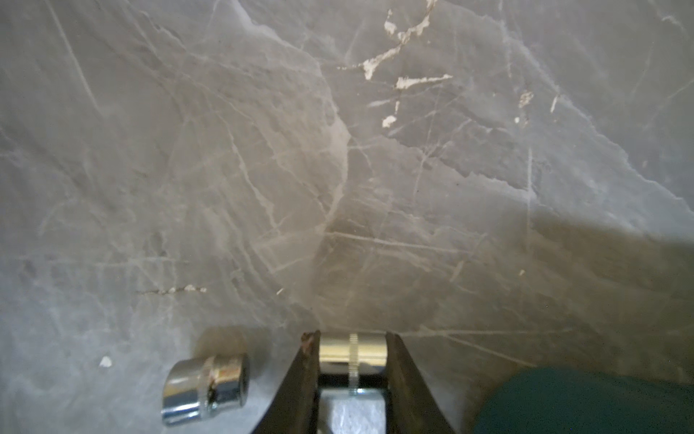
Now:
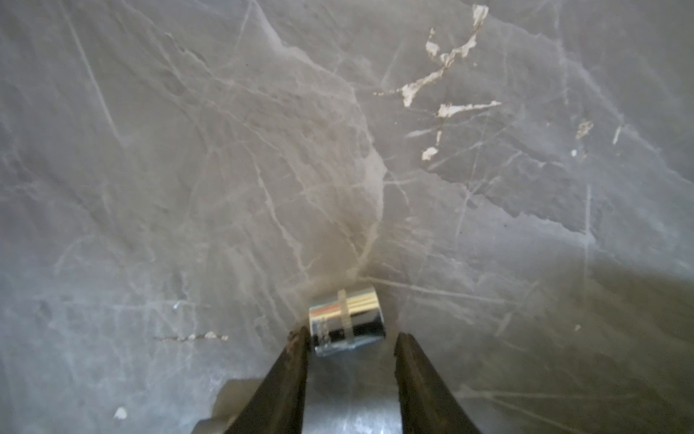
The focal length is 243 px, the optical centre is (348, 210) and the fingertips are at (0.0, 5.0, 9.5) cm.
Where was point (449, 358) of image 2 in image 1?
[409, 302]
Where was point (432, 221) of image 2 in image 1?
[392, 181]
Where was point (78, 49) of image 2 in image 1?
[57, 26]
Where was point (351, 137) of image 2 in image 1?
[317, 107]
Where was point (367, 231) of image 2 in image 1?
[333, 191]
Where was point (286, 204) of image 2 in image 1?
[258, 168]
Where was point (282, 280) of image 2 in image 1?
[256, 236]
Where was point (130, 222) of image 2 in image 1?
[111, 186]
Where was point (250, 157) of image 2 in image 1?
[224, 125]
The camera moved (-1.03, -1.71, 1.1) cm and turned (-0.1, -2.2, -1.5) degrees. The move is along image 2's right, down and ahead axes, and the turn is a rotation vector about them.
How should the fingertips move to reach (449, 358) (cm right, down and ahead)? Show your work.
In image 1: (409, 302)
Lens distortion: small
With the camera's turn undone = (409, 302) rotated by (0.1, 2.2, 1.5) degrees = (417, 304)
Shift in y = 304 - 358 = -54 px
Pixels from centre = 304 - 210 = 94 px
Depth = (focal length * move down - pixels from centre * move ahead) / shift = (243 * (-1.71) - 94 * 1.1) / (-54) = (-415.53 - 103.4) / (-54) = -518.93 / (-54) = 9.6 cm
Right of the camera: about 4.0 cm
Down from the camera: about 5.5 cm
From the fingertips = (right, down, depth) - fingertips = (4.0, 5.5, 9.6) - (0.0, 5.0, 9.5) = (4.0, 0.5, 0.1) cm
Between the fingers? maybe
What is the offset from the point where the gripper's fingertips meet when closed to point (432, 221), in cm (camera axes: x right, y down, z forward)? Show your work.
In image 1: (392, 181)
Lens distortion: small
With the camera's turn undone = (392, 181) rotated by (0.1, 2.2, 1.5) degrees = (402, 182)
Shift in y = 182 - 221 = -39 px
Pixels from centre = 182 - 210 = -28 px
Depth = (focal length * move down - pixels from centre * move ahead) / shift = (243 * (-1.71) - (-28) * 1.1) / (-39) = (-415.53 - (-30.8)) / (-39) = -384.73 / (-39) = 9.9 cm
Right of the camera = (x - centre x) * depth / focal length = (432 - 348) * 9.9 / 243 = 3.4 cm
Down from the camera = (y - centre y) * depth / focal length = (221 - 210) * 9.9 / 243 = 0.4 cm
From the fingertips = (right, down, depth) - fingertips = (3.4, 0.4, 9.9) - (0.0, 5.0, 9.5) = (3.4, -4.6, 0.4) cm
Between the fingers? no
